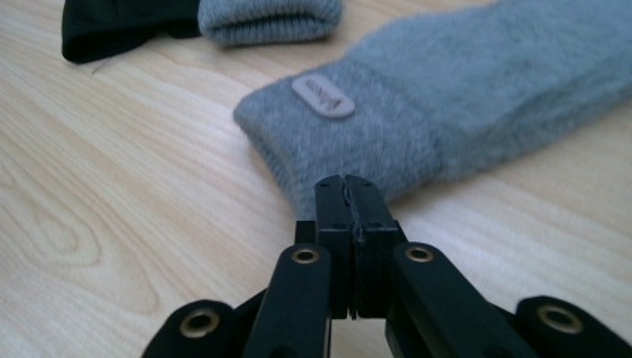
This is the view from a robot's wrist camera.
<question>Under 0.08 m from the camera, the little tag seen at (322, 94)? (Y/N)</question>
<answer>N</answer>
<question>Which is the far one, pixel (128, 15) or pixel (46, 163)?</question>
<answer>Pixel (128, 15)</answer>
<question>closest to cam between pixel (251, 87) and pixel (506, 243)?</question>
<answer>Pixel (506, 243)</answer>
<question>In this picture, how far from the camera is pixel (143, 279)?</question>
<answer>Around 0.139 m</answer>
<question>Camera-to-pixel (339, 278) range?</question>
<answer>Around 0.077 m</answer>
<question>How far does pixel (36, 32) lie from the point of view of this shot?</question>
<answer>Around 0.221 m</answer>
